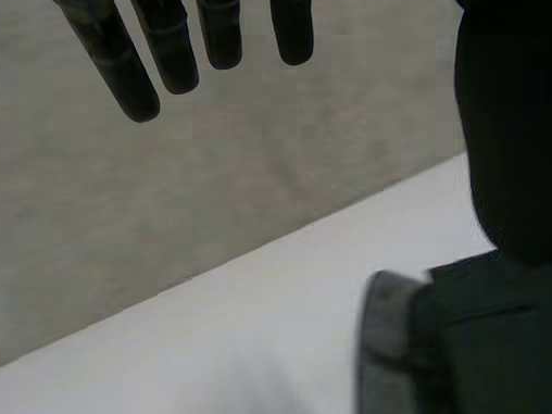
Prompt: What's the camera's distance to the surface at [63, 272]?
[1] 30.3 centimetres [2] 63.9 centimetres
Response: [2] 63.9 centimetres

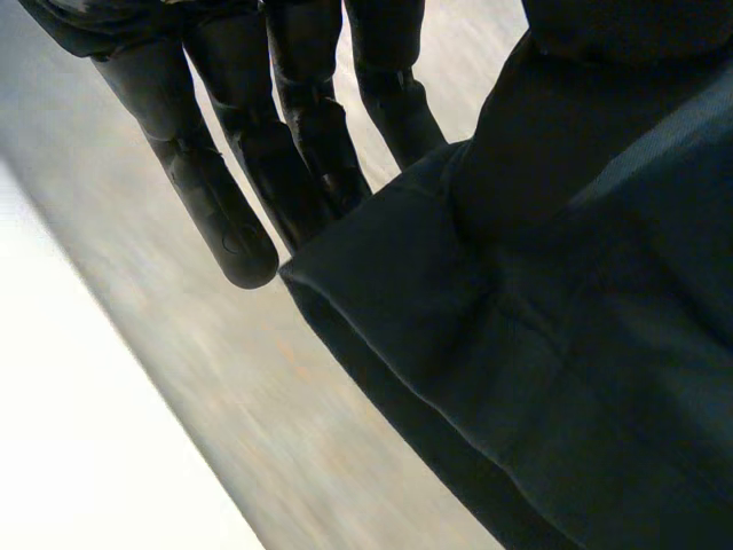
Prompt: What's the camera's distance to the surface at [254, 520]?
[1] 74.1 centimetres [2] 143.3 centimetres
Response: [1] 74.1 centimetres

